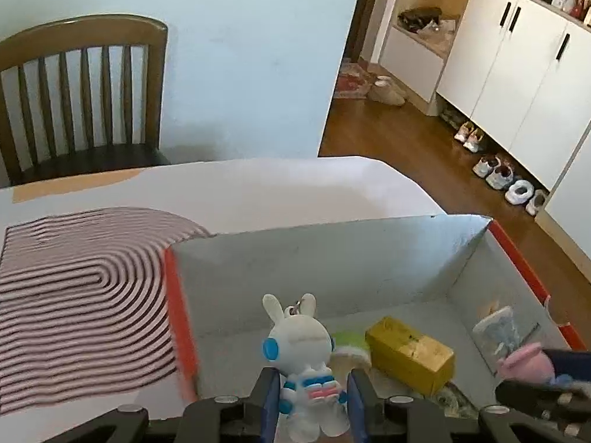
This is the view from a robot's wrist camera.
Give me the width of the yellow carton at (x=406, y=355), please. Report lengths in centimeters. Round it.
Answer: Best guess: 4 centimeters.
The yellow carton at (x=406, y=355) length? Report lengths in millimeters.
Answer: It's 80 millimeters long.
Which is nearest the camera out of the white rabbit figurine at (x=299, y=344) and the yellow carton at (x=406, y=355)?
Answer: It looks like the white rabbit figurine is nearer.
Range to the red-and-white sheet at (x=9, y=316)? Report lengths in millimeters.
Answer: It's about 315 millimeters away.
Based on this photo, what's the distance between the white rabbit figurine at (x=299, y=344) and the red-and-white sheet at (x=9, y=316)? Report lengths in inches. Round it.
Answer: Just about 12 inches.
